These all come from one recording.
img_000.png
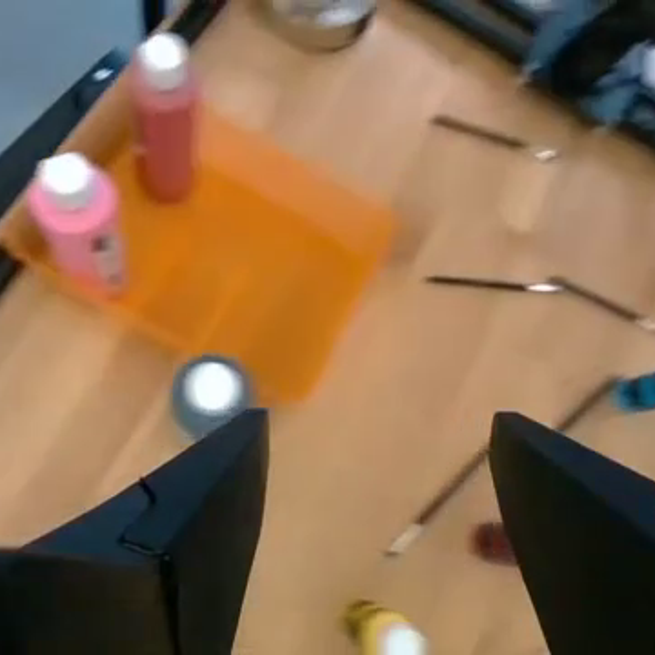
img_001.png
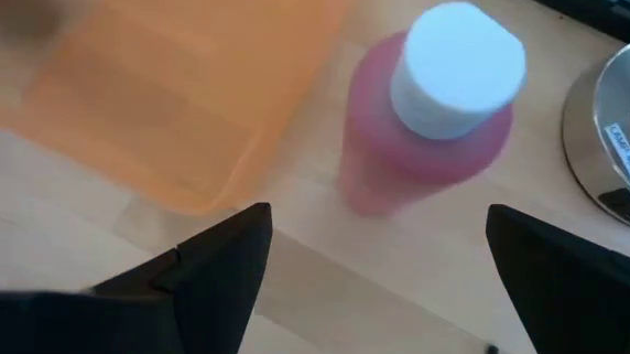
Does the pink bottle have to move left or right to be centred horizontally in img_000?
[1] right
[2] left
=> 1
